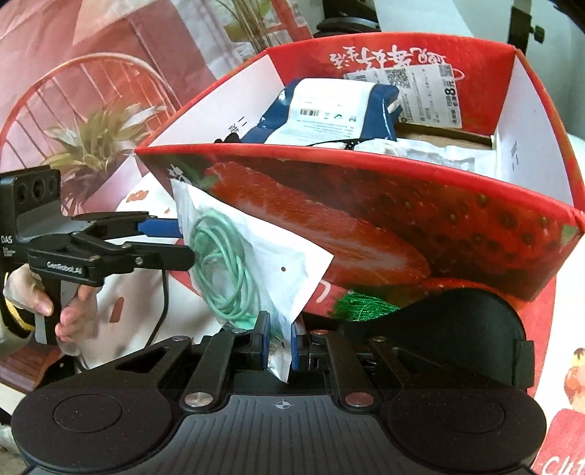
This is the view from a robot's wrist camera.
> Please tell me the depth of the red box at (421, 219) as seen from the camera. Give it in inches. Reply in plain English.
The camera sees the red box at (421, 219) at a depth of 3.8 inches.
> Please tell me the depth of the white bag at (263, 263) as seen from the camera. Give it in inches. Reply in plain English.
The camera sees the white bag at (263, 263) at a depth of 5.6 inches.
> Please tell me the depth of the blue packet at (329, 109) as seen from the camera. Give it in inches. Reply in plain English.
The camera sees the blue packet at (329, 109) at a depth of 10.1 inches.
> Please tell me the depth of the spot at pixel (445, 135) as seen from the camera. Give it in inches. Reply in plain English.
The camera sees the spot at pixel (445, 135) at a depth of 9.7 inches.
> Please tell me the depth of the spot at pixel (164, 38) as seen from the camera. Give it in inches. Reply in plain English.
The camera sees the spot at pixel (164, 38) at a depth of 15.2 inches.
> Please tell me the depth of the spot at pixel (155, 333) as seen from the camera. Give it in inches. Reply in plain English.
The camera sees the spot at pixel (155, 333) at a depth of 9.9 inches.
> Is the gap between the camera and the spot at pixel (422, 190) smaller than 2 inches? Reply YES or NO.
NO.
